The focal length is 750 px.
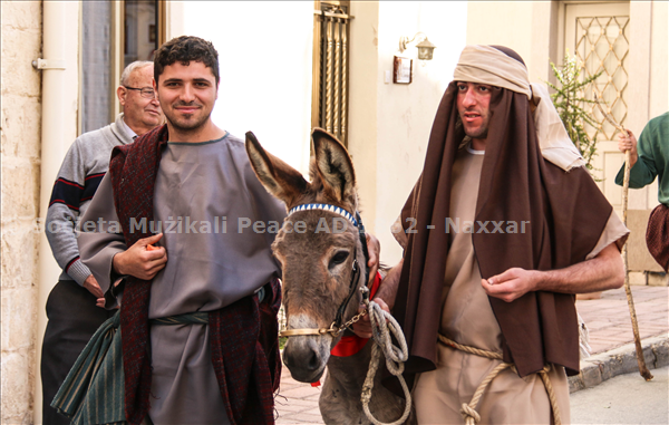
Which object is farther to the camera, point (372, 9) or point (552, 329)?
point (372, 9)

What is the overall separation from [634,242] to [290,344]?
983cm

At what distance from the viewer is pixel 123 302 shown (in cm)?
282

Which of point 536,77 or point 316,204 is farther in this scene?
point 536,77

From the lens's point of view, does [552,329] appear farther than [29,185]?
No

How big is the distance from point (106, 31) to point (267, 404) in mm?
4164

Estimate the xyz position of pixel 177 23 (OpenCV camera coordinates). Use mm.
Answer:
(-1338, -1610, 6375)

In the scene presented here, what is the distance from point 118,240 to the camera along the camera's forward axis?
2.95m

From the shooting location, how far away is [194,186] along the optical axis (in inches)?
111

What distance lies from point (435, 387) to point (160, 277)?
1.10m

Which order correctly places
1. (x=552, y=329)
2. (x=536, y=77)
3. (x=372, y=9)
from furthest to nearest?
(x=536, y=77), (x=372, y=9), (x=552, y=329)

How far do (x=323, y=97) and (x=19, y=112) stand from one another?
453 cm

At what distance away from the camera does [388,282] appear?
3012 millimetres

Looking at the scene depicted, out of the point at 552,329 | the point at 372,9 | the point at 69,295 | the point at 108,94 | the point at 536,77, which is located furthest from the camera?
the point at 536,77

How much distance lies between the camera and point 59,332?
3.67 meters

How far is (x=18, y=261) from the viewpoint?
4.68 m

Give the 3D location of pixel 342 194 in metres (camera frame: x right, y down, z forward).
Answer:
(0.03, -0.06, 2.72)

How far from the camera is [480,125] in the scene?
8.89 feet

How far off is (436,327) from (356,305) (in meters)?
0.30

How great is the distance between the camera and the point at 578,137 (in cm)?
935

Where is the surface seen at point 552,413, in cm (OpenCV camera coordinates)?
(77, 71, 263)

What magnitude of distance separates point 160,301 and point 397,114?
6.89 metres

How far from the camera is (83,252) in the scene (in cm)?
292
